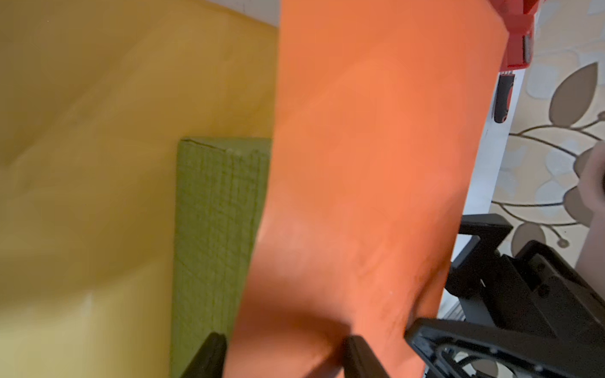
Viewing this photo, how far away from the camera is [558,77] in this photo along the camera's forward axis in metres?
0.591

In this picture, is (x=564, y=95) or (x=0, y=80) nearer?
(x=0, y=80)

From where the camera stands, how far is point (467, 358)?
5.97 inches

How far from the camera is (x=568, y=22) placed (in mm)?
576

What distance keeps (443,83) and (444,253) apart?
3.68 inches

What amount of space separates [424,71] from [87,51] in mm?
103

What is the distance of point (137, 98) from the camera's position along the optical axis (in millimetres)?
102

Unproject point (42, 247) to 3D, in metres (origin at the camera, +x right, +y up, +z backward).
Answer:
(-0.088, -0.018, -0.091)

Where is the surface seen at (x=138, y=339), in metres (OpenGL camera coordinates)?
(-0.073, -0.062, -0.122)

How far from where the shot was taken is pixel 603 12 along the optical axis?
547 mm

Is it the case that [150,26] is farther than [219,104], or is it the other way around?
[219,104]

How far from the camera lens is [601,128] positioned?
1.837 feet

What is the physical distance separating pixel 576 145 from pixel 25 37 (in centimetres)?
79.1

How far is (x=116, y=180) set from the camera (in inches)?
4.04

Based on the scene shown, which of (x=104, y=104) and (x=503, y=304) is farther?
(x=503, y=304)

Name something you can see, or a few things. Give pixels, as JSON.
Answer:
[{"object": "paper", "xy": [366, 156]}]

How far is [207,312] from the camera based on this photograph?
0.355ft

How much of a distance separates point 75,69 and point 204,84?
0.044m
